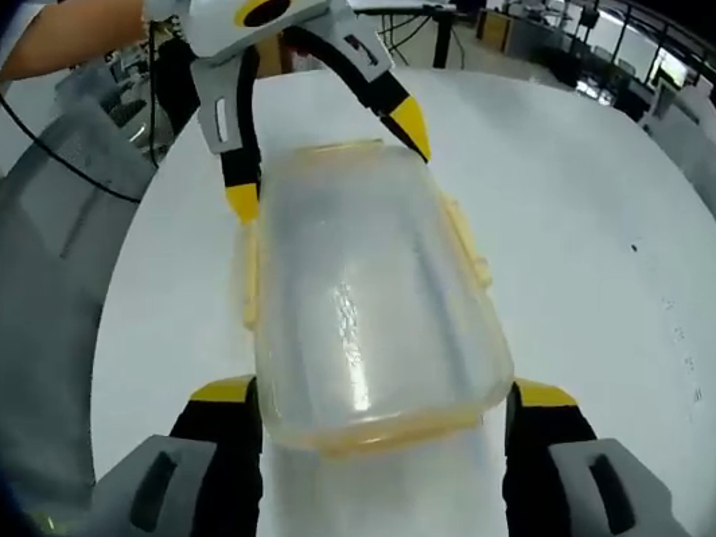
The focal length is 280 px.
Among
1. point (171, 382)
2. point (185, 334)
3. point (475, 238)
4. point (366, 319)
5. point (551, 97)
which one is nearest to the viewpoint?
point (366, 319)

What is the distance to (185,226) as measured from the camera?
245 mm

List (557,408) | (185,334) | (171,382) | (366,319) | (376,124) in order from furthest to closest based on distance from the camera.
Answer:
(376,124) > (185,334) > (171,382) > (366,319) > (557,408)

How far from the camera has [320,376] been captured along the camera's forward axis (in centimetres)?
10.5

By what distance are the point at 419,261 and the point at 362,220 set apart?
0.122 ft

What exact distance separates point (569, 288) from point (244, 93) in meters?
0.29

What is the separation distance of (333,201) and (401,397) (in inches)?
4.15

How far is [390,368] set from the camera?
104 mm

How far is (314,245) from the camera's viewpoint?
13.8cm

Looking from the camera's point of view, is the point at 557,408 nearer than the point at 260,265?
Yes

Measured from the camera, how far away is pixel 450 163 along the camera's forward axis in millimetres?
287

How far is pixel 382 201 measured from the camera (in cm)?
15.0

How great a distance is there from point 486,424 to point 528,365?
53 millimetres

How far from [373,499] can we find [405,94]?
0.815 ft

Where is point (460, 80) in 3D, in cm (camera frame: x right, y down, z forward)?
(19.7, -37.1, 44.5)

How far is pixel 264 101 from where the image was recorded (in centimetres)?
38.8

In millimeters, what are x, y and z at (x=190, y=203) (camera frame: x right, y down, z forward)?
(-181, -67, 263)

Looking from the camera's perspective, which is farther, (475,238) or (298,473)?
(475,238)

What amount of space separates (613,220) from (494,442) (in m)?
0.30

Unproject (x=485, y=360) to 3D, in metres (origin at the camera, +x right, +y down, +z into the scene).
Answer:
(0.049, 0.036, 0.099)

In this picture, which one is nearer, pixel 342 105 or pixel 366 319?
pixel 366 319

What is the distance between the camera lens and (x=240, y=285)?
210 mm

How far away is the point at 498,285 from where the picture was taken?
8.08 inches
